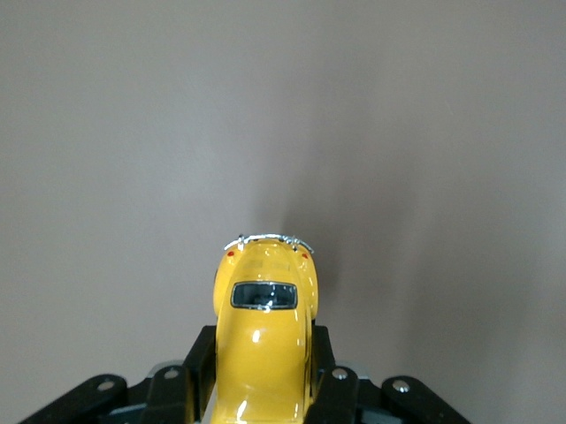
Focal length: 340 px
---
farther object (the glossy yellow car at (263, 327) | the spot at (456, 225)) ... spot at (456, 225)
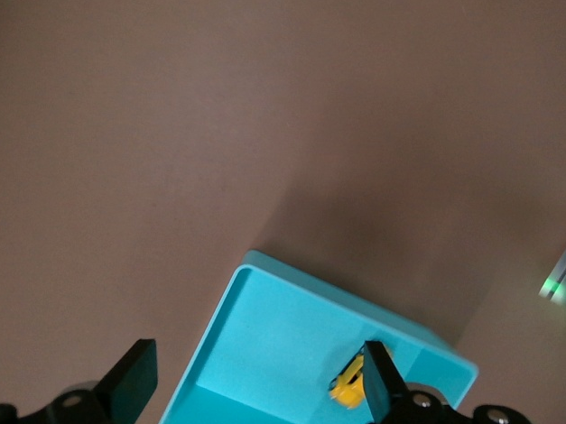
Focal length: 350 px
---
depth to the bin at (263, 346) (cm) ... 49
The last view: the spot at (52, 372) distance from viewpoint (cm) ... 48
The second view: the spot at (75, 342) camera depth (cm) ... 48
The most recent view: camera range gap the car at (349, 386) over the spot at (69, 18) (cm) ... 7
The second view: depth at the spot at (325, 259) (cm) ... 48
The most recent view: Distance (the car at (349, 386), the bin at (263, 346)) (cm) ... 13
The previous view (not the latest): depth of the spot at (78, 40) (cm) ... 29
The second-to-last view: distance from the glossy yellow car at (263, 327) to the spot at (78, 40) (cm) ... 30
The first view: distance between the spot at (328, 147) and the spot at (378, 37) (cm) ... 11
